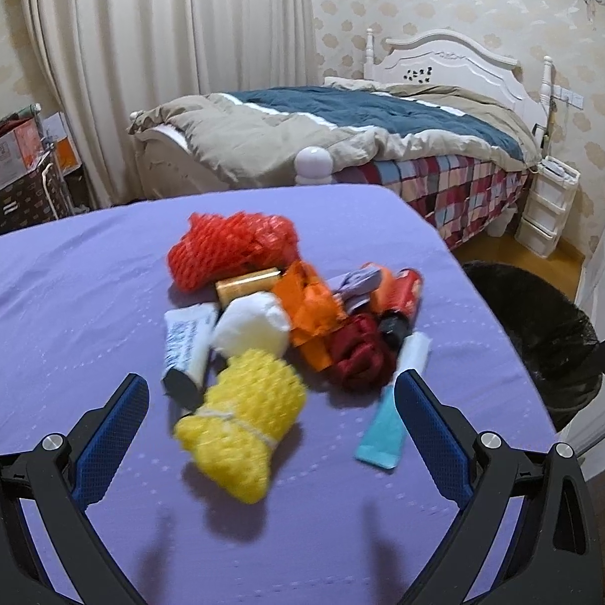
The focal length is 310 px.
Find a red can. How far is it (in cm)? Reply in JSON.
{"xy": [404, 296], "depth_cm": 20.5}
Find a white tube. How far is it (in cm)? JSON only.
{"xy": [187, 344], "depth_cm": 17.6}
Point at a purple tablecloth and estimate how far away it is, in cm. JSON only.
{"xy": [33, 316], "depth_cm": 24.2}
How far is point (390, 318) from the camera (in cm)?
19.6
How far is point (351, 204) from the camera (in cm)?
36.3
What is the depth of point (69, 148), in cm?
126.6
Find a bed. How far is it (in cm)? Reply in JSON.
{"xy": [367, 137], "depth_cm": 49.5}
